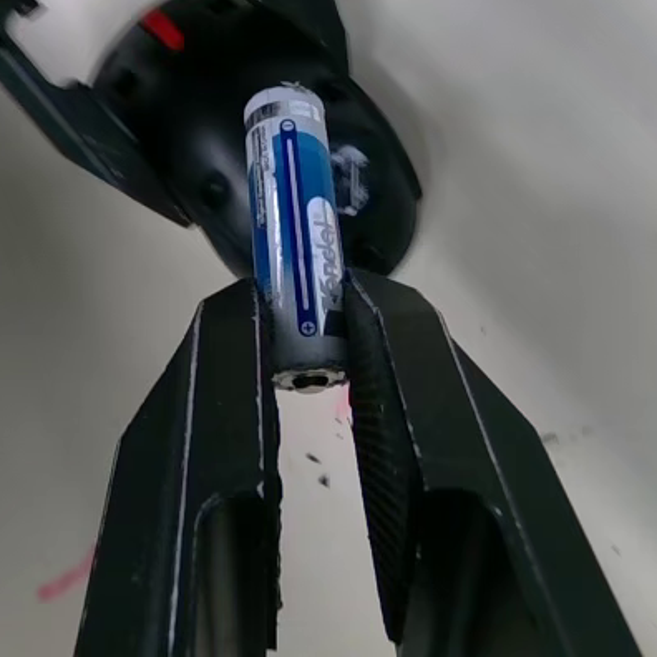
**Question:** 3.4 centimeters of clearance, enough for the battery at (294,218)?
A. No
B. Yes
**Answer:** B.

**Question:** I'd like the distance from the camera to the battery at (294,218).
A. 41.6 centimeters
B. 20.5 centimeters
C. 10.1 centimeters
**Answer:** C.

